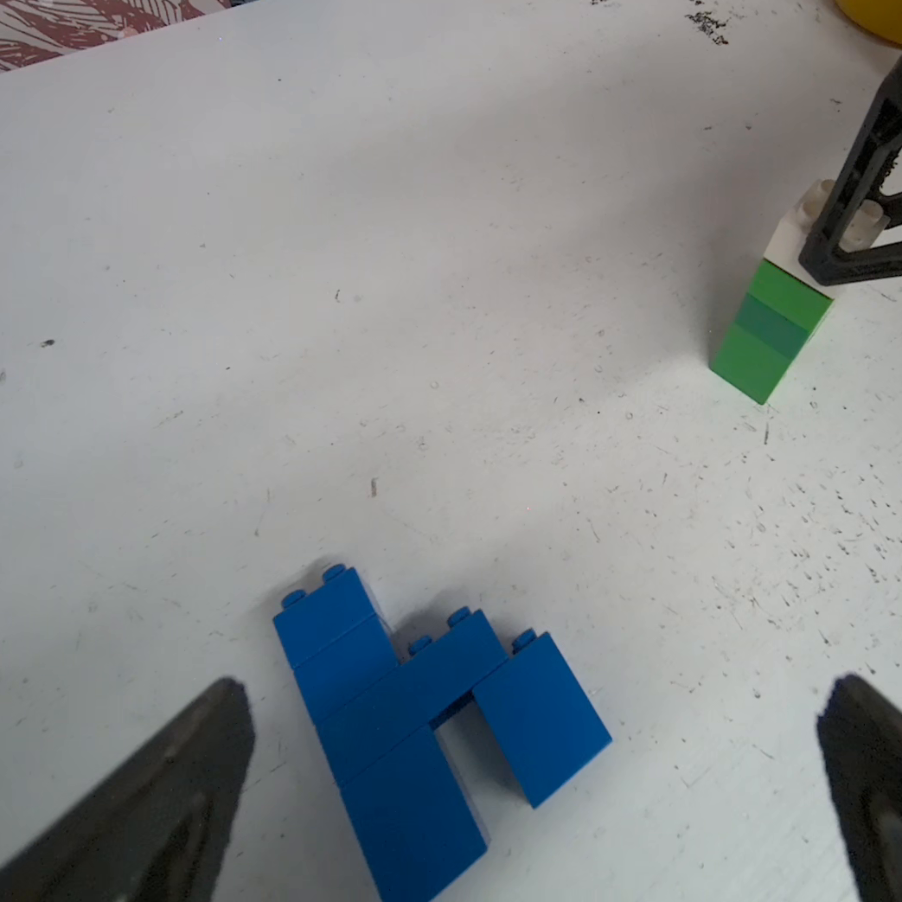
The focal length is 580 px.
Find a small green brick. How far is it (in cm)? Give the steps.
Position in the image: (783, 291)
Opposite edges: (755, 275), (821, 316)
Span in pixels = √((821 - 755)² + (316 - 275)²) = 78 px
Physical span ≈ 3.1 cm
Depth = focal length × physical span / span in pixels = 580 × 3.1 / 78 = 23.1 cm
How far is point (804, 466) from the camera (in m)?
0.277
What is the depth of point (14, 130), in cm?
38.9
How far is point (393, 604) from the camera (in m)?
0.241
